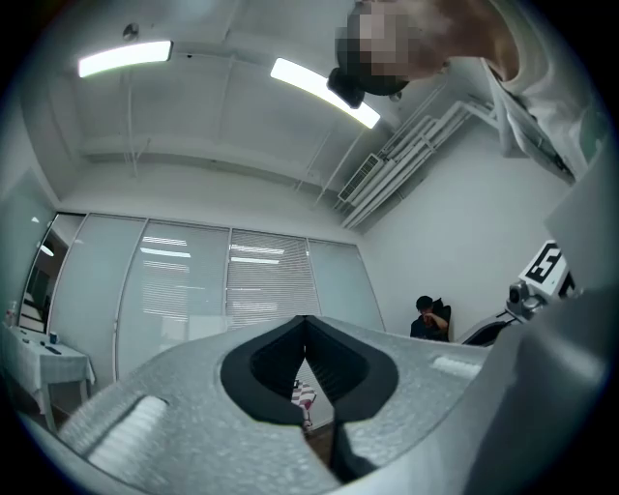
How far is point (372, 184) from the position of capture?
216.0cm

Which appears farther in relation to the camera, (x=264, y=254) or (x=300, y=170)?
(x=300, y=170)

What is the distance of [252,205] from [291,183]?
3.317 ft

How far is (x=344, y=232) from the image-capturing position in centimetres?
278.2

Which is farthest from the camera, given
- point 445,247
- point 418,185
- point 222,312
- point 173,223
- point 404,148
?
point 418,185

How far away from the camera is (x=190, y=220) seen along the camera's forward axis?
1.506 metres

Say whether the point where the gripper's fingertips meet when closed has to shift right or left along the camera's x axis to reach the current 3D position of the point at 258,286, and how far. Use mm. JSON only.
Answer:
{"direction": "left", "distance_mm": 571}

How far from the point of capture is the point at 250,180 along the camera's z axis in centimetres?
239.4

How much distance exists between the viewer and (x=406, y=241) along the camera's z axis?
211.3 cm

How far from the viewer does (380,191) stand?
2.222 meters

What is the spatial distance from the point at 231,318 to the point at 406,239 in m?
2.628

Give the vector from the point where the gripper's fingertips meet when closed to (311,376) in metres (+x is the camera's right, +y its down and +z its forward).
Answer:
(0.021, 1.316, 1.127)

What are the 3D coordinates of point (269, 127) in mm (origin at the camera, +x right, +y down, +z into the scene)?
(-584, -1763, 1751)

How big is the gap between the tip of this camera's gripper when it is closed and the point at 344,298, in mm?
2046

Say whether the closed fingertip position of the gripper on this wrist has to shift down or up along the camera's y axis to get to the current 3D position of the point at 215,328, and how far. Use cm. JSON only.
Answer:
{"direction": "down", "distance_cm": 71.3}

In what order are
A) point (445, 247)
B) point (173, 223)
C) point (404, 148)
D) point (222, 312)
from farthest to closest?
point (404, 148) > point (445, 247) > point (173, 223) > point (222, 312)

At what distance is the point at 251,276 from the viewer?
157.5 centimetres

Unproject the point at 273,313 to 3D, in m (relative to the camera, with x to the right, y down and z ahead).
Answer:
(-0.385, 0.720, 1.463)

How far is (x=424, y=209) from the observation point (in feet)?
6.242

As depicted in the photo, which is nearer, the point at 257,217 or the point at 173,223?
the point at 173,223

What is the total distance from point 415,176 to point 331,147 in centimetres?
155.0

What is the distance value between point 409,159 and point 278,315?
8.904ft

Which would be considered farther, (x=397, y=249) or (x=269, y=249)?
(x=397, y=249)

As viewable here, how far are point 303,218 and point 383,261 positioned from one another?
5.263ft

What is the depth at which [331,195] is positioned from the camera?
10.285 ft

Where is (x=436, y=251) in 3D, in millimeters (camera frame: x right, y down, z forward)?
(1782, 70, 1660)

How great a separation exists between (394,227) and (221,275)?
8.851ft
